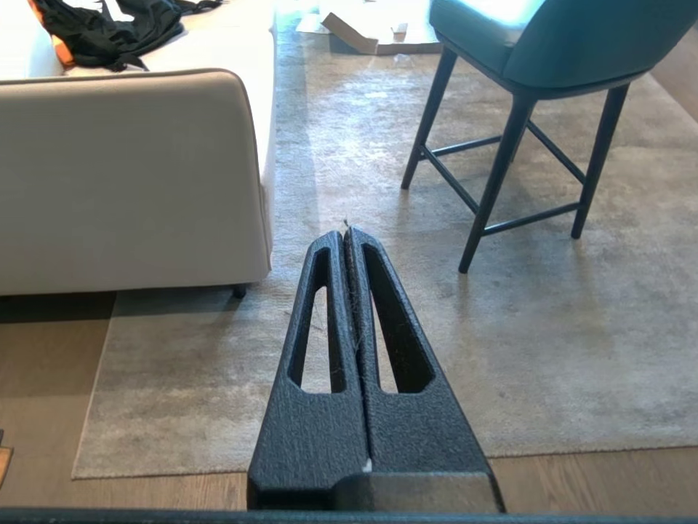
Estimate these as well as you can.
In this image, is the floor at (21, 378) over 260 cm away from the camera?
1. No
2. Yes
1
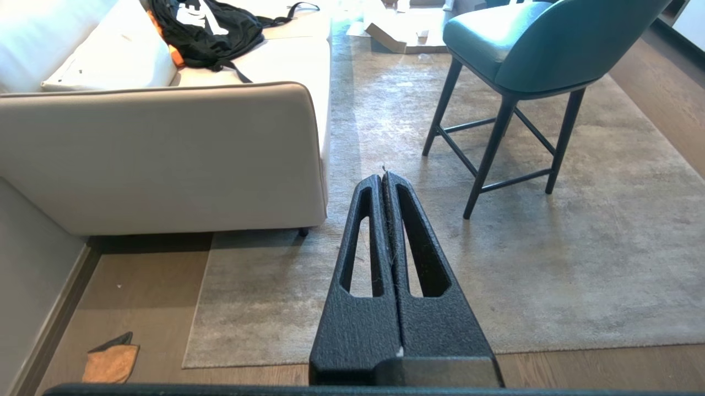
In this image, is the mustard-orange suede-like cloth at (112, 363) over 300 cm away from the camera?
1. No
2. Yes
1
